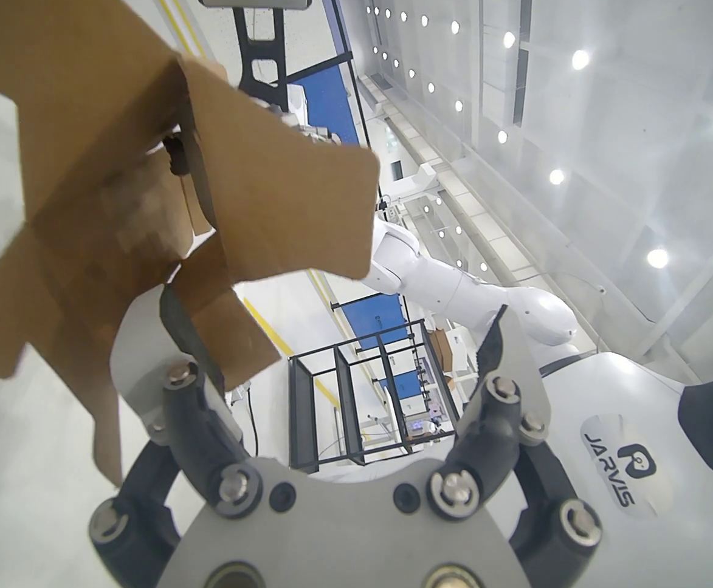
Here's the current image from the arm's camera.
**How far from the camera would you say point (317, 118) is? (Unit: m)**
2.617 meters

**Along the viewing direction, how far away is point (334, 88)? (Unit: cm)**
247.8 centimeters

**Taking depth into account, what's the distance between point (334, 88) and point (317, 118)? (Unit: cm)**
28.4 centimeters

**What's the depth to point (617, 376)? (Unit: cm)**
35.1 centimeters

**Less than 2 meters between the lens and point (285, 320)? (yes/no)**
no

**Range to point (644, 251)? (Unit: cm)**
325.2 centimeters

